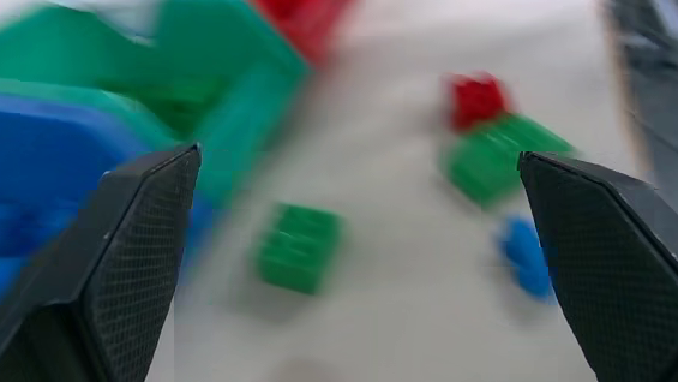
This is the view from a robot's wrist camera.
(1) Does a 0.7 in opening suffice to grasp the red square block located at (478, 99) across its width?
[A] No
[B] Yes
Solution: A
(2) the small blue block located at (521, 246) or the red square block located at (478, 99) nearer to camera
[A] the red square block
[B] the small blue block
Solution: B
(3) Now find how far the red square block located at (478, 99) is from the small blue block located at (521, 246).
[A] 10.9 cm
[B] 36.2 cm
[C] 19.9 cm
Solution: A
